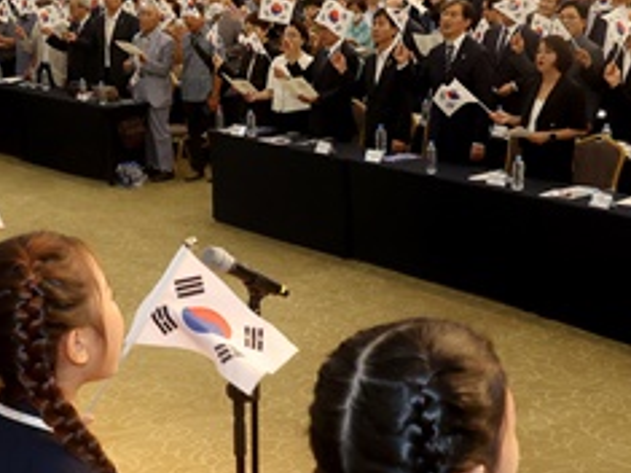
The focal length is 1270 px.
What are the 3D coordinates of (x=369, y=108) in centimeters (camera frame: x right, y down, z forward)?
(40, -96, 990)

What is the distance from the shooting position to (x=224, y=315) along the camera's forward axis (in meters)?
3.31

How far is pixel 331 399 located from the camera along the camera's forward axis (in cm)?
161

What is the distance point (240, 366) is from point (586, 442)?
11.1ft

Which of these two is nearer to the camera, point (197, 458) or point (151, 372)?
point (197, 458)

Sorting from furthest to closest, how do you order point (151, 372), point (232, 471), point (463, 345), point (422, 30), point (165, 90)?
point (422, 30)
point (165, 90)
point (151, 372)
point (232, 471)
point (463, 345)

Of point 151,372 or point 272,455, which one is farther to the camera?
point 151,372

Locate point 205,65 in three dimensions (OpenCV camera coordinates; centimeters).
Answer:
(-106, -162, 1228)

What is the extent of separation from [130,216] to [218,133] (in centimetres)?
110

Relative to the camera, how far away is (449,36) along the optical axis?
9696 millimetres

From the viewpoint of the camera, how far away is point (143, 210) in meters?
10.9

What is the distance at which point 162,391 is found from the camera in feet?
22.4

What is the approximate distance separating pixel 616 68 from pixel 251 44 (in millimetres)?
3722

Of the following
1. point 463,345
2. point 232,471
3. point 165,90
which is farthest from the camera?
point 165,90

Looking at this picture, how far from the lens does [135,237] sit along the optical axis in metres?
9.95

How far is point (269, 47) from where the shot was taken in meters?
12.3

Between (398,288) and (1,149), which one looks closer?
(398,288)

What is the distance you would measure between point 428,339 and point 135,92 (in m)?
10.7

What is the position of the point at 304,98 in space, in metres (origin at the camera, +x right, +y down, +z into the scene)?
(-0.10, -1.12, 10.54)

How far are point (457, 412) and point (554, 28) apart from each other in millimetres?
10251

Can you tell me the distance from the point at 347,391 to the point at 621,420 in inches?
195

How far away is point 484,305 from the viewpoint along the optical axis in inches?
319

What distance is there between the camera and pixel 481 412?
1588 mm
